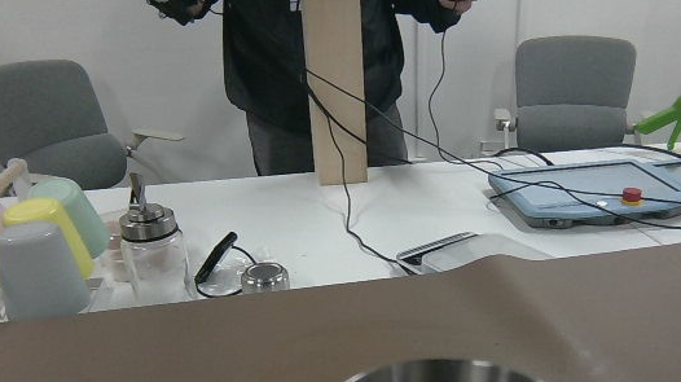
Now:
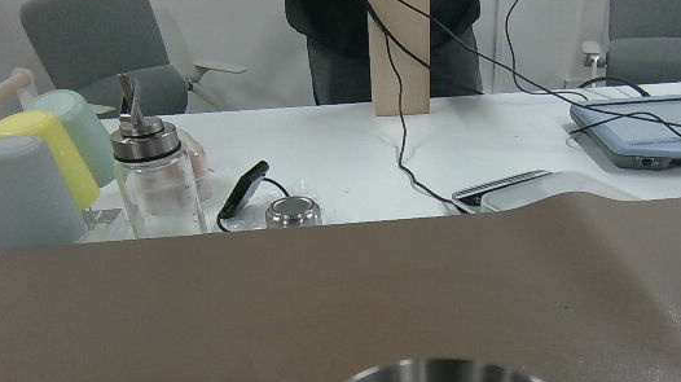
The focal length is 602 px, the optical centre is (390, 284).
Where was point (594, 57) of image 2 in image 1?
[506, 123]
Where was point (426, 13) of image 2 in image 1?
[361, 99]
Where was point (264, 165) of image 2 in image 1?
[233, 235]
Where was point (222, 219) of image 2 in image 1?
[198, 284]
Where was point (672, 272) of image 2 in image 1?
[572, 314]
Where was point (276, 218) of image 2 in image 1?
[250, 281]
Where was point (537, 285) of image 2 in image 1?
[475, 328]
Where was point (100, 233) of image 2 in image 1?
[101, 301]
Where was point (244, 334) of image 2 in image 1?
[255, 377]
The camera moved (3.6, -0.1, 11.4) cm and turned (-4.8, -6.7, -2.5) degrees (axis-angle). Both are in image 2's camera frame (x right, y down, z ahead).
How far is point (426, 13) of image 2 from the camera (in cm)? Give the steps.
In image 1: (361, 99)
Lens distortion: small
Corrected for the turn = (361, 99) rotated by (4.8, 6.7, 2.5) degrees = (441, 42)
Shift in y = 42 - 13 = 29 px
Pixels from centre = 42 - 284 = -242 px
Depth = (focal length · move down - pixels from centre · move ahead) / shift = (602 · (-0.1) - (-242) · 11.4) / 29 = (-60.2 - (-2758.8)) / 29 = 2698.6 / 29 = 93.1 cm
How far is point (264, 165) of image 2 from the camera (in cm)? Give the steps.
In image 1: (233, 235)
Lens distortion: small
Corrected for the turn = (233, 235) rotated by (4.8, 6.7, 2.5) degrees = (308, 180)
Shift in x = 308 - 264 = 44 px
Pixels from centre = 308 - 390 = -82 px
Depth = (focal length · move right - pixels from centre · move ahead) / shift = (602 · 3.6 - (-82) · 11.4) / 44 = (2167.2 - (-934.8)) / 44 = 3102 / 44 = 70.5 cm
